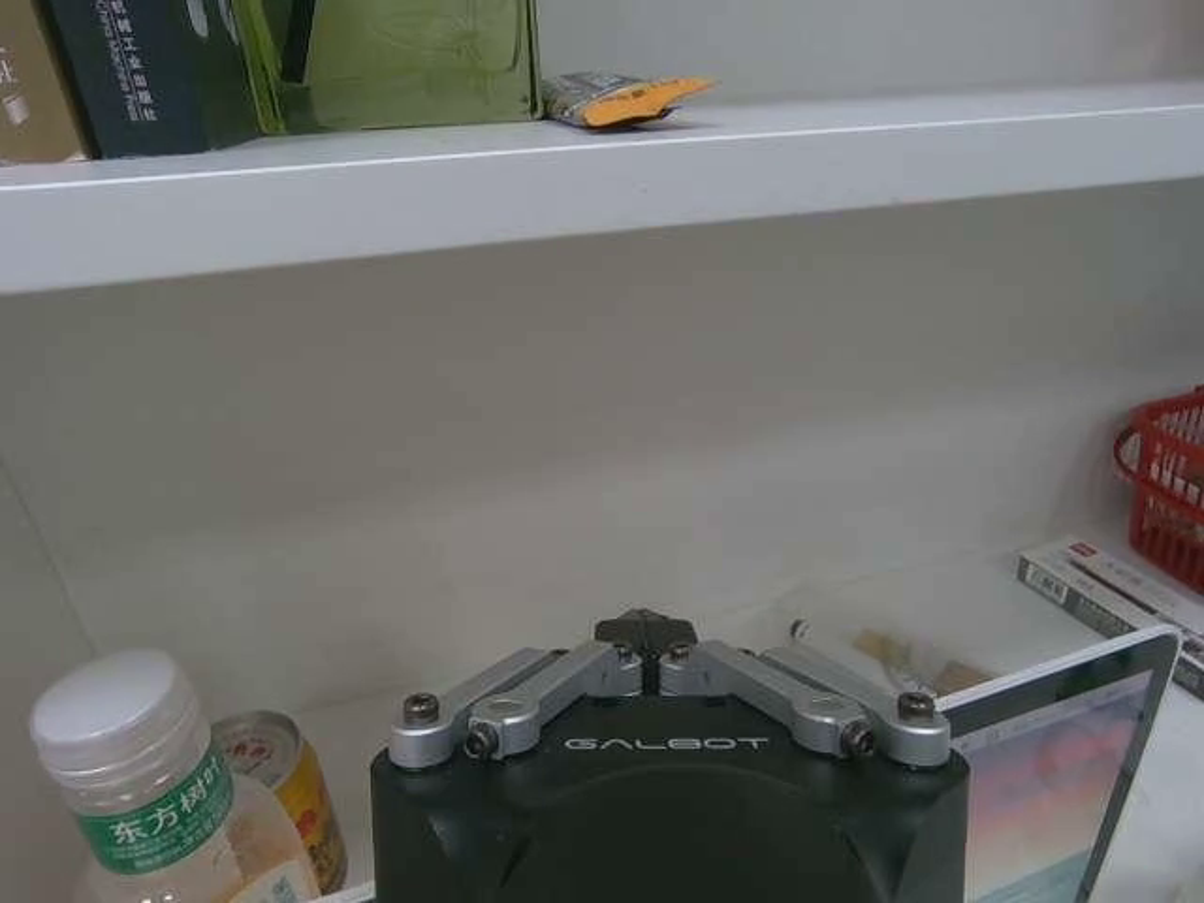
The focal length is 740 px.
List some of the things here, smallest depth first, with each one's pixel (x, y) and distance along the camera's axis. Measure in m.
1. orange snack packet: [584, 98]; 0.201 m
2. white tablet: [1054, 749]; 0.208 m
3. clear plastic bottle: [126, 742]; 0.213 m
4. green transparent container: [313, 64]; 0.232 m
5. white box: [1110, 595]; 0.518 m

